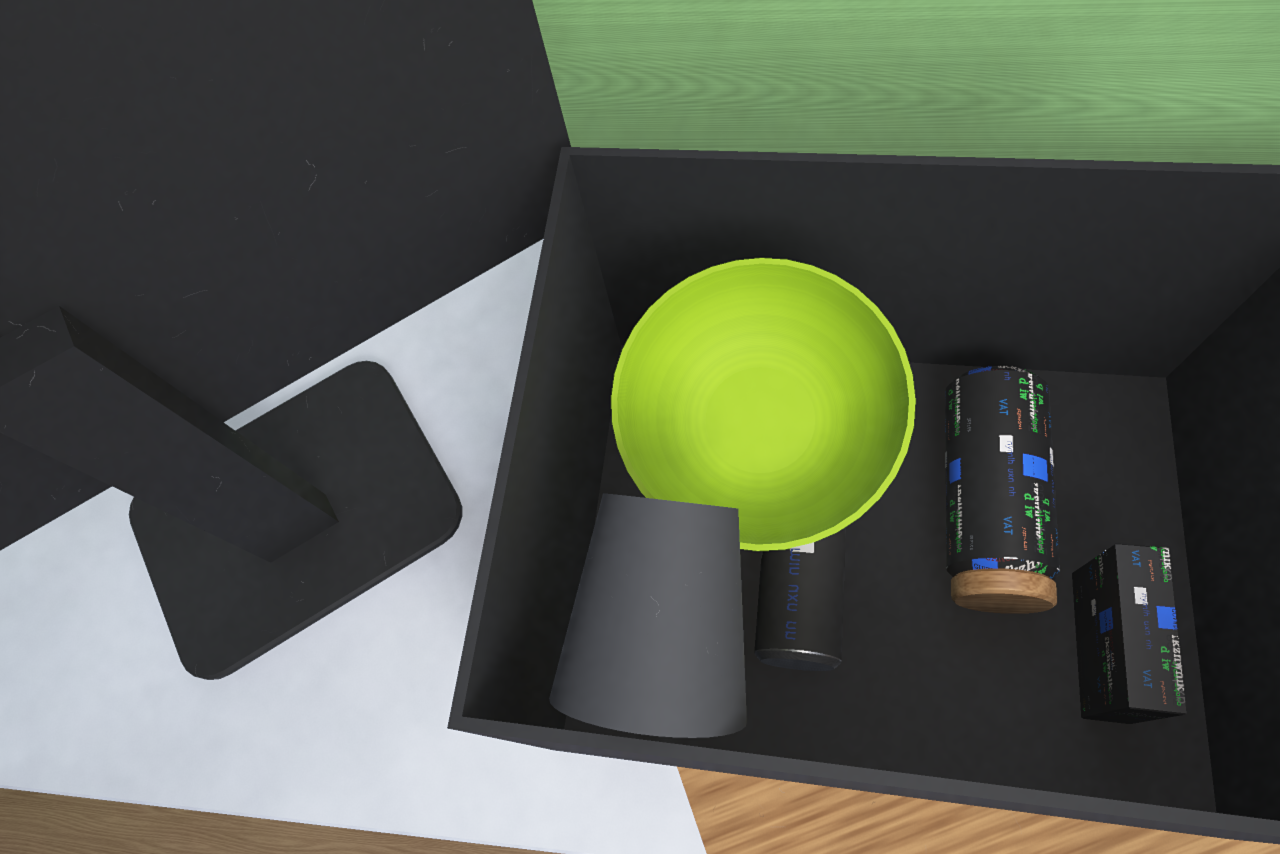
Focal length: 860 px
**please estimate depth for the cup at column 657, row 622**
Around 0.347 m.

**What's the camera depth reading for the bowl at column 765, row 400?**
Roughly 0.473 m from the viewpoint.

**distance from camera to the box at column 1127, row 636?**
Around 0.474 m.

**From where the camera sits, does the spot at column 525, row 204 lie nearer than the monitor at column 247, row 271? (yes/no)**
No.

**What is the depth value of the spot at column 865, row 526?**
That's 0.587 m.

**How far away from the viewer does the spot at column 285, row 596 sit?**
0.606 m, roughly.

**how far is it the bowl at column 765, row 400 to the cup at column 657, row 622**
Best guess: 0.169 m.

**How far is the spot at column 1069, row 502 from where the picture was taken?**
I'd estimate 0.579 m.

